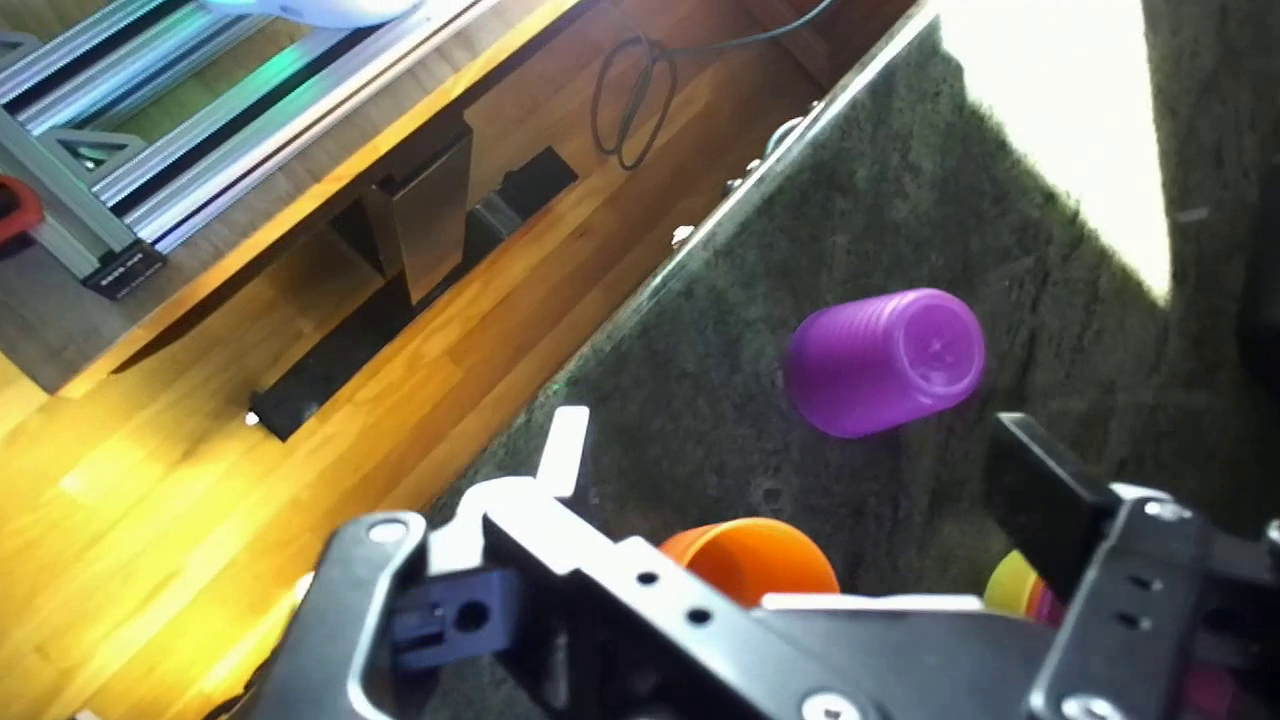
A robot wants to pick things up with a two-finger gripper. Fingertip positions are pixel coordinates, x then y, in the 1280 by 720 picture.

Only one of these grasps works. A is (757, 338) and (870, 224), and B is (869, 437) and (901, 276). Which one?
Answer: B

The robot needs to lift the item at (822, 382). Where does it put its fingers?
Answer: [[864, 281], [910, 439]]

